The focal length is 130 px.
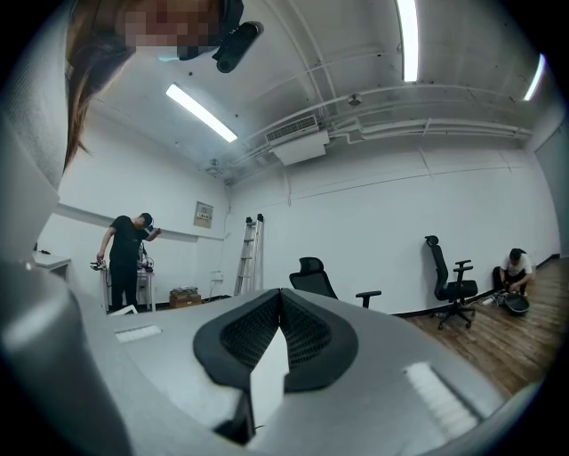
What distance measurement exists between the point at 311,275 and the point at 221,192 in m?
2.935

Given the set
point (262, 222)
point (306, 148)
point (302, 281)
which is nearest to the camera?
point (302, 281)

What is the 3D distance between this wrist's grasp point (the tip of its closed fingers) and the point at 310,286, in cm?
119.5

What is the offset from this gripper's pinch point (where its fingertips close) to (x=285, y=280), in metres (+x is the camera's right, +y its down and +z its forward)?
(0.078, 0.949, 2.083)

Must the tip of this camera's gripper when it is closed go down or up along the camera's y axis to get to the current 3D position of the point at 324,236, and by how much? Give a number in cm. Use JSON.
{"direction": "down", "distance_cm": 16.7}

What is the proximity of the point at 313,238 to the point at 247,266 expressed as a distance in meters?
1.360

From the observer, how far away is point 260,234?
2551mm

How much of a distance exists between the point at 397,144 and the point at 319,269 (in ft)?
8.261

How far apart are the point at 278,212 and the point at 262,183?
0.851 metres

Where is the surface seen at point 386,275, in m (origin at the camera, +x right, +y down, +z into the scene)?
(1.459, 0.740, 1.520)

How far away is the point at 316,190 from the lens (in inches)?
90.71

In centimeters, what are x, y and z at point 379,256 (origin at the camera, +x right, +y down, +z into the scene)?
(138.2, 48.7, 162.6)

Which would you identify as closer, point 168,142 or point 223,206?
point 168,142

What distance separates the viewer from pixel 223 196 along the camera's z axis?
322.5 cm

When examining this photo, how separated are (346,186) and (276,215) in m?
1.369

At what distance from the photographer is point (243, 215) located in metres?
2.995

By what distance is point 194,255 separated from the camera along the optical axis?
243.0cm

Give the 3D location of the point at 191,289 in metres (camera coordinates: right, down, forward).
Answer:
(-1.741, 1.285, 2.153)

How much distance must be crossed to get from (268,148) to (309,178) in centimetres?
99.0

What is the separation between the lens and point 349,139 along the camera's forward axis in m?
1.851

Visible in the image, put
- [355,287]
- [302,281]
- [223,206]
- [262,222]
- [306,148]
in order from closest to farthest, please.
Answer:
1. [302,281]
2. [355,287]
3. [306,148]
4. [262,222]
5. [223,206]

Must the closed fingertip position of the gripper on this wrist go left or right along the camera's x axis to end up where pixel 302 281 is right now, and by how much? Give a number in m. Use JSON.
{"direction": "right", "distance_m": 0.196}

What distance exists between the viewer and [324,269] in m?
1.953

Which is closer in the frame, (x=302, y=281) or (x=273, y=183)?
(x=302, y=281)

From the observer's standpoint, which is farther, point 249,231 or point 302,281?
point 249,231

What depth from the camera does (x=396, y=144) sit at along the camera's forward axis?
5.697ft

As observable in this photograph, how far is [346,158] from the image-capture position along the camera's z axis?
216.2 centimetres
